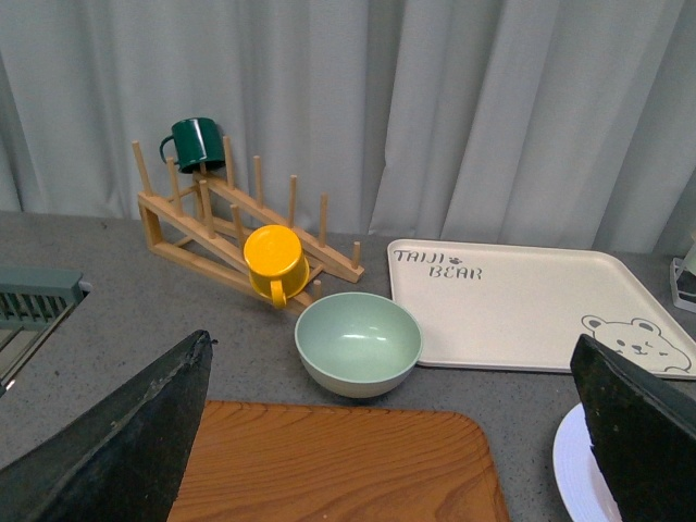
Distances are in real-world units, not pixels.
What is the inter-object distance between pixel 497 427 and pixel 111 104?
0.693m

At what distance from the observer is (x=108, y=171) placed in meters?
0.720

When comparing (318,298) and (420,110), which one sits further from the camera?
(420,110)

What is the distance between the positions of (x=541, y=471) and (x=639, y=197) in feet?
1.771

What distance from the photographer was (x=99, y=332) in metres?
0.516

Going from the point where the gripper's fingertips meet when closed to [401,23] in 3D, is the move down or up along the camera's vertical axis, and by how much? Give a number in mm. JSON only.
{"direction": "up", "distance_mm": 349}

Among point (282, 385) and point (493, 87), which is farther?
point (493, 87)

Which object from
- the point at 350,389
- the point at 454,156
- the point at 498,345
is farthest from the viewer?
the point at 454,156

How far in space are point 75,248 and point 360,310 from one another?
1.532ft

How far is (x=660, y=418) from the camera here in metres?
0.073

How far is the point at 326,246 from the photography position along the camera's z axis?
64.7cm

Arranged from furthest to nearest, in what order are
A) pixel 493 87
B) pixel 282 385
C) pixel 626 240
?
pixel 626 240, pixel 493 87, pixel 282 385

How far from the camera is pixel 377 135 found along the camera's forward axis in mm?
672

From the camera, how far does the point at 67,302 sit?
0.577 m

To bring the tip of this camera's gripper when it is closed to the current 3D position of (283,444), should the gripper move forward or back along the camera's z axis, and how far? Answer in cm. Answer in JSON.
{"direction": "forward", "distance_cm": 29.2}

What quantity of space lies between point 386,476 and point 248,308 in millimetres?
286

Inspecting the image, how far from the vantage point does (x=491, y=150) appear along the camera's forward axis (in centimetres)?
65.4

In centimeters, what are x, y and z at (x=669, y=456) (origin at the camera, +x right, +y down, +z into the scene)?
(5.4, 3.2, 7.2)

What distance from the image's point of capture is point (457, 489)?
368 millimetres

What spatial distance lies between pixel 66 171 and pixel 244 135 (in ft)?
1.003

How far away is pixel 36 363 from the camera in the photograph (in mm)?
468

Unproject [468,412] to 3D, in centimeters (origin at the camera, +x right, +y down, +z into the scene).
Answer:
(12.6, 15.1, 45.1)

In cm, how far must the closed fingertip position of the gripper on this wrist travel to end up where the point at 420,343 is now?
36.4

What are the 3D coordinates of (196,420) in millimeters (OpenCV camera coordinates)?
(-32, 32, 92)

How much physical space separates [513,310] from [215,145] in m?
0.498

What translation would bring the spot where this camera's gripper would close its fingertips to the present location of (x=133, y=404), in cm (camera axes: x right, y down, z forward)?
(-4.6, 0.5, -2.9)

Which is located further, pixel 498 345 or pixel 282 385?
pixel 498 345
